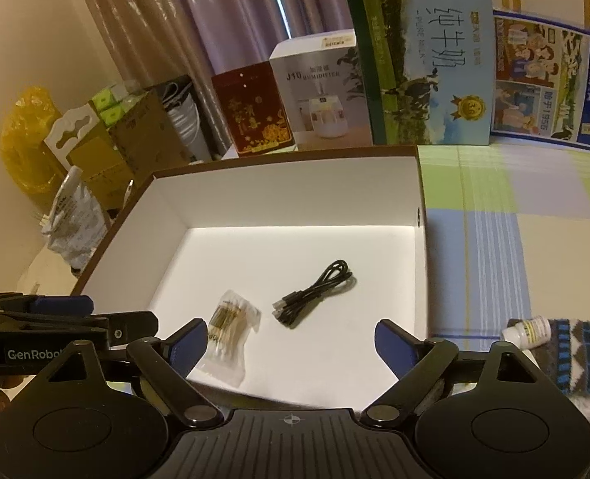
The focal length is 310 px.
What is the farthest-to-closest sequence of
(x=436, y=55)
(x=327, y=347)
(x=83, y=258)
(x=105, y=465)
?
(x=83, y=258) > (x=436, y=55) > (x=327, y=347) > (x=105, y=465)

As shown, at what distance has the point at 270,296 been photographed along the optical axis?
0.347m

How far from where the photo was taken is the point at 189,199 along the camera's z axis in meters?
0.409

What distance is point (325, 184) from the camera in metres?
0.340

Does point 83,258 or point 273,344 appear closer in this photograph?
point 273,344

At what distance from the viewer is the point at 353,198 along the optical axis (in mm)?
347

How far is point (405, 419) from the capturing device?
0.054 meters

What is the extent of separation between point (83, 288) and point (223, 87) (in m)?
0.368

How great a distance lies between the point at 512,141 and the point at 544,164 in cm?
7.3

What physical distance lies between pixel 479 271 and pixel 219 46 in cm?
143.7

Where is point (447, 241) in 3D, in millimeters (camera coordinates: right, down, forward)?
(177, 1, 334)

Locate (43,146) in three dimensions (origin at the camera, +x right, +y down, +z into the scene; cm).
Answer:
(-102.7, -39.0, 92.3)

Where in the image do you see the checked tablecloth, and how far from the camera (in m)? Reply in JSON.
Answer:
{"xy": [521, 219], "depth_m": 0.320}

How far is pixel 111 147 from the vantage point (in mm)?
879

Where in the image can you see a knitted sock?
[579, 356]

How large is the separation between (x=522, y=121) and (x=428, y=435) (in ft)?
1.812

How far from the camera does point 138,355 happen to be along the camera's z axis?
78mm

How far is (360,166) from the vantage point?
30.9 cm

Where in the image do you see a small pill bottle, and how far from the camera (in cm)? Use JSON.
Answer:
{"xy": [527, 330], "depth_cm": 20.5}

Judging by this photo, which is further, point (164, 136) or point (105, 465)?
point (164, 136)
